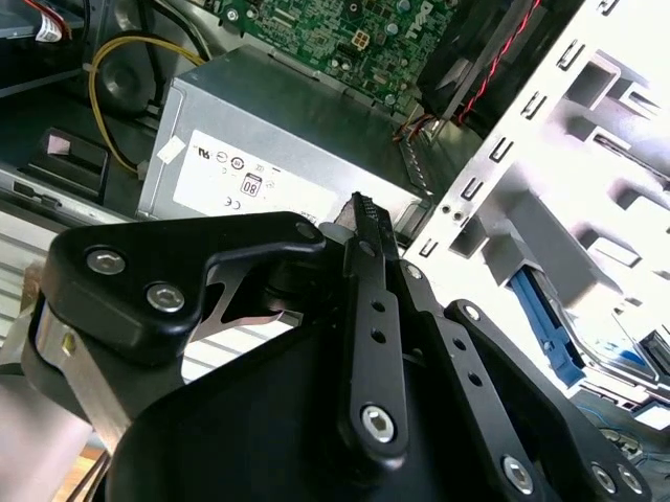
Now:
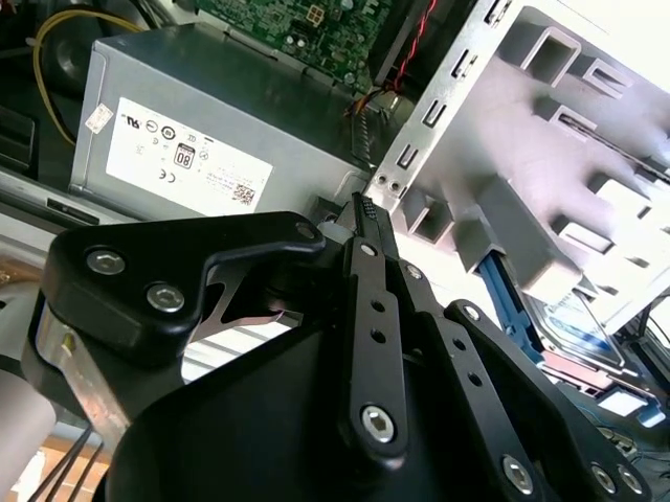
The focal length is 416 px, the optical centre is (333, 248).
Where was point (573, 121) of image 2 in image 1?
[607, 142]
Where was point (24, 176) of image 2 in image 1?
[94, 203]
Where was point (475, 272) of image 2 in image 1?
[507, 286]
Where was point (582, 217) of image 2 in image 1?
[611, 232]
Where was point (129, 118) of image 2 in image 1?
[200, 149]
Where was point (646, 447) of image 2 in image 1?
[651, 449]
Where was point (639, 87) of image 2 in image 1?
out of view
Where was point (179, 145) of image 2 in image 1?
[247, 175]
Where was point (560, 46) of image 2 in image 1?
[599, 70]
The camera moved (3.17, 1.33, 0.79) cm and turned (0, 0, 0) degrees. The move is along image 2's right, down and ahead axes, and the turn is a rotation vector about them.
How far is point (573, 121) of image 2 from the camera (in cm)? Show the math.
Same point in image 1: (607, 142)
Lens distortion: small
Corrected for the turn = (607, 142) rotated by (0, 0, 0) degrees = (607, 142)
Disparity in x = 607 - 573 = 34 px
Pixels from centre = 607 - 333 = 274 px
Depth = (focal length * move right - pixels from centre * move ahead) / disparity = (416 * 3.17 - 274 * 0.79) / 34 = (1318.72 - 216.46) / 34 = 1102.26 / 34 = 32.4 cm
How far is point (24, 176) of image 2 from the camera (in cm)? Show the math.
Same point in image 1: (94, 203)
Lens distortion: small
Corrected for the turn = (94, 203) rotated by (0, 0, 0) degrees = (94, 203)
Disparity in x = 94 - 24 = 70 px
Pixels from centre = 94 - 333 = -239 px
Depth = (focal length * move right - pixels from centre * move ahead) / disparity = (416 * 3.17 - (-239) * 0.79) / 70 = (1318.72 - (-188.81)) / 70 = 1507.53 / 70 = 21.5 cm
